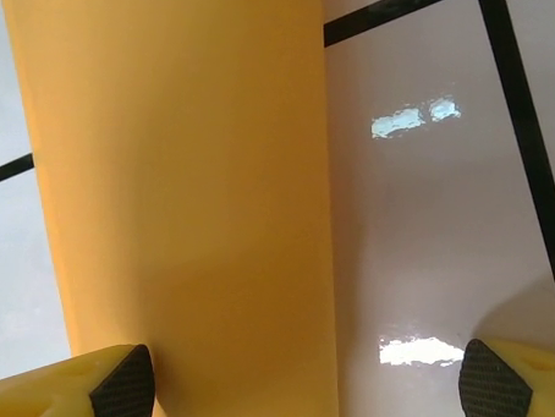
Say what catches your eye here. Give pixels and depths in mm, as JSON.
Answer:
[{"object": "paper", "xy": [188, 173], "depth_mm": 90}]

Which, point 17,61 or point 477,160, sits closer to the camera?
point 477,160

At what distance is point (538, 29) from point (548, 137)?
1.7 centimetres

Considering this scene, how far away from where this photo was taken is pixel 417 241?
0.297ft

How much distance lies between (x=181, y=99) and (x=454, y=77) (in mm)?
48

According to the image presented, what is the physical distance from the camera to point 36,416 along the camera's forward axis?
7.4 centimetres

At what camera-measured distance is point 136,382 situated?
9.5 centimetres

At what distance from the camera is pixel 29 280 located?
14.7 centimetres

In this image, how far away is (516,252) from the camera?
8.3 centimetres

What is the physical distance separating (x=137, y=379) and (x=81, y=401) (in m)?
0.021

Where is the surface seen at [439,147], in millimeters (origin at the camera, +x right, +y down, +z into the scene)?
(29, -11, 84)

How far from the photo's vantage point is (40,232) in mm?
139

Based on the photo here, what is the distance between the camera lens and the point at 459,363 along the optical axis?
94mm

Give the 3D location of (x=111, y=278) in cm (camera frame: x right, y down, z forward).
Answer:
(-3.7, 1.6, 11.1)

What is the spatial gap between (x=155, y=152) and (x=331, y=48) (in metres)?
0.038

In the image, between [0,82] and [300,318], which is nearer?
[300,318]

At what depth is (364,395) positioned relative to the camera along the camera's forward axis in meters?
0.106
